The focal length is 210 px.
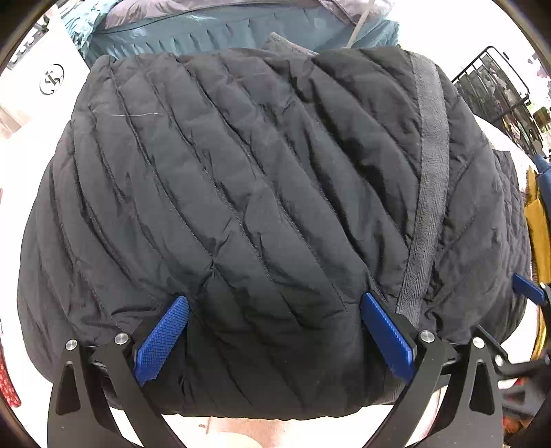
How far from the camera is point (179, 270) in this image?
0.378 feet

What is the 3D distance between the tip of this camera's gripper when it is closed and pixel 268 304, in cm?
1.9

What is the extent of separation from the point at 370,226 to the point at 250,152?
0.081 meters

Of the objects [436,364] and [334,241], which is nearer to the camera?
[436,364]

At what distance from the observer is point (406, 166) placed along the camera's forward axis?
105mm

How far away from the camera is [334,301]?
11.2 centimetres

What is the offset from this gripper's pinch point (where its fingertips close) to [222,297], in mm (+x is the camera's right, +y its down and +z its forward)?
(-31, 3, -15)

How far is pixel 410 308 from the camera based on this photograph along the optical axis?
0.112m

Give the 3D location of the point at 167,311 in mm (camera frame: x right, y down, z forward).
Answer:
(-51, 37, 86)

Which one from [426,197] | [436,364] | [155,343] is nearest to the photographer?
[436,364]

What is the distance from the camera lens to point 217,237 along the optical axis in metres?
0.114

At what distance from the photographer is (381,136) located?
107 millimetres

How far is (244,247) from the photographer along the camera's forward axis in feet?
0.372

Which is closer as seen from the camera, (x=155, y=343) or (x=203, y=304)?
(x=155, y=343)

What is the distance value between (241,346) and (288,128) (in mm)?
133

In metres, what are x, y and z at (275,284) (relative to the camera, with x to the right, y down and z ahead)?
(0.000, 0.028, 0.115)

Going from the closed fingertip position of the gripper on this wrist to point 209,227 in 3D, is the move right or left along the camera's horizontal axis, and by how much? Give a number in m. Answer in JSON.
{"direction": "left", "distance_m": 0.037}

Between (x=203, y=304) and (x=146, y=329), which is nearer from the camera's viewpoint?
(x=146, y=329)

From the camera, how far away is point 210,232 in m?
0.114

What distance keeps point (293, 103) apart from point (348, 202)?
0.233ft

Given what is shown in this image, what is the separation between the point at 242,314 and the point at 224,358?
31 mm

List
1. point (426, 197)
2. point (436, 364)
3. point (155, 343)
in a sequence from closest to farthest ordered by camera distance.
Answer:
point (436, 364), point (155, 343), point (426, 197)

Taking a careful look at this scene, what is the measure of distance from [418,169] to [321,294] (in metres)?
0.096

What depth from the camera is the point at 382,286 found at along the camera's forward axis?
0.114 metres

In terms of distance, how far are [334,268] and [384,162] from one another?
0.221ft

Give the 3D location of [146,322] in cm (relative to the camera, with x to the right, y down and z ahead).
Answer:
(-5.7, 4.0, 7.5)

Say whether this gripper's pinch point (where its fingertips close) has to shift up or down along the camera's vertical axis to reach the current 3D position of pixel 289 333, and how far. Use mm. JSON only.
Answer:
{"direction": "down", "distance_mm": 23}
